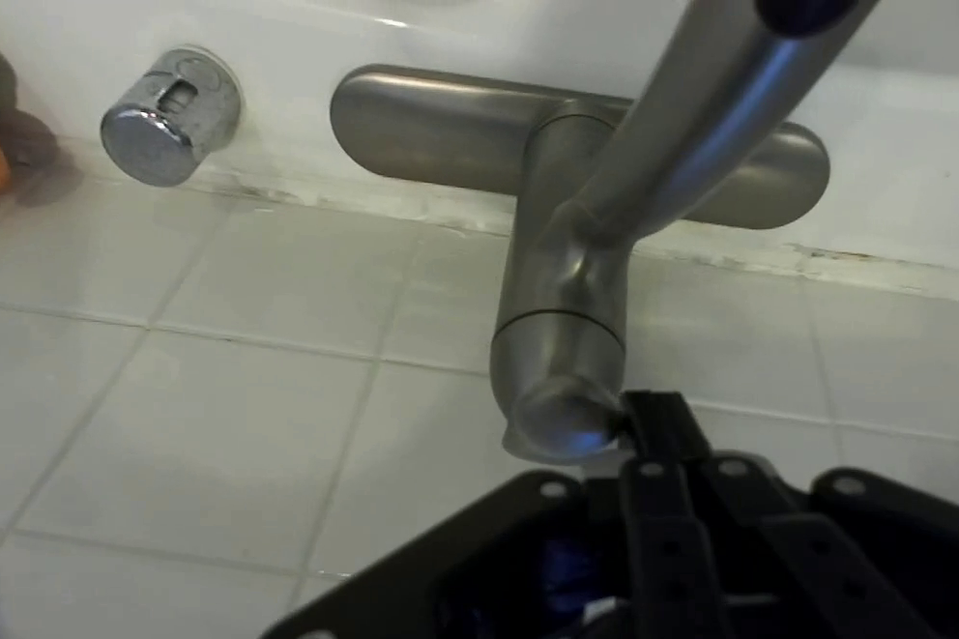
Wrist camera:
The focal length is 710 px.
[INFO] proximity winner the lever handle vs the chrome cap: lever handle
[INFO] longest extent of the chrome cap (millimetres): 75
